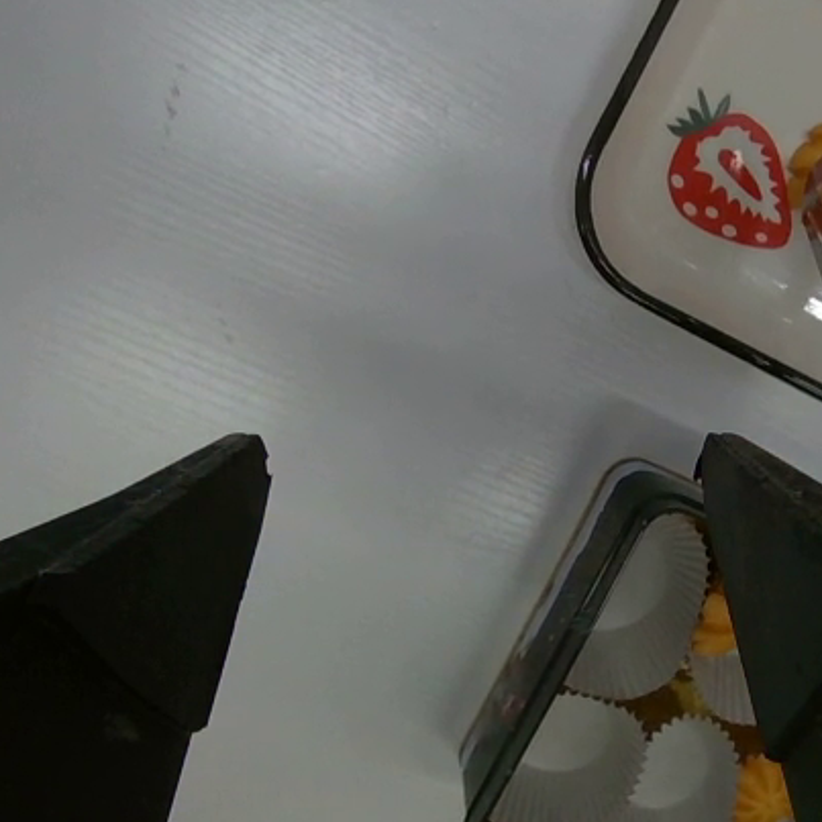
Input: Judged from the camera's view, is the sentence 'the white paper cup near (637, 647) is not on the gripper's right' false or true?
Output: False.
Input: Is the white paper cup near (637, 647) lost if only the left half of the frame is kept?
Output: Yes.
